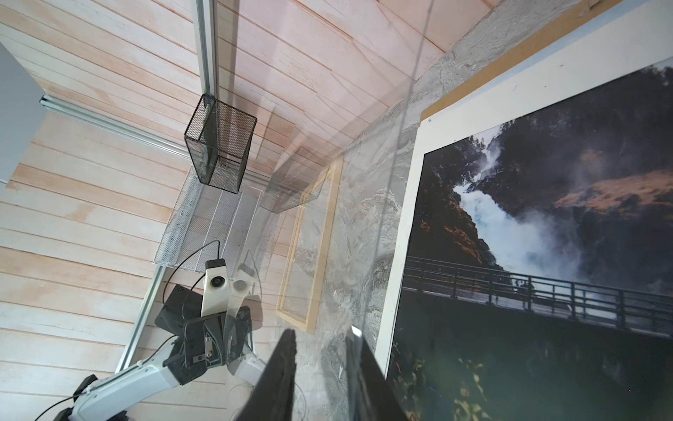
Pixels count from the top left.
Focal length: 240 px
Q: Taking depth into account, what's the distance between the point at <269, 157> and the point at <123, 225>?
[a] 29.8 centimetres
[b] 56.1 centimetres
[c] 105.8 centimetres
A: b
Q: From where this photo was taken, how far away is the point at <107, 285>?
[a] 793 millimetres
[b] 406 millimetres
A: a
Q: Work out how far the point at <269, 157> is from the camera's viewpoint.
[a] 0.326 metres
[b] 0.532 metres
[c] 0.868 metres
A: c
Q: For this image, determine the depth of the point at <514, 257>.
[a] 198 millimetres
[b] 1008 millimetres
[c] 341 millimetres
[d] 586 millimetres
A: a
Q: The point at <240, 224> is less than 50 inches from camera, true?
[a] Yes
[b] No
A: a
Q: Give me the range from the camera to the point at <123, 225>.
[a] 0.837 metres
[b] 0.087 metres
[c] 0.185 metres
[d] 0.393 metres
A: a
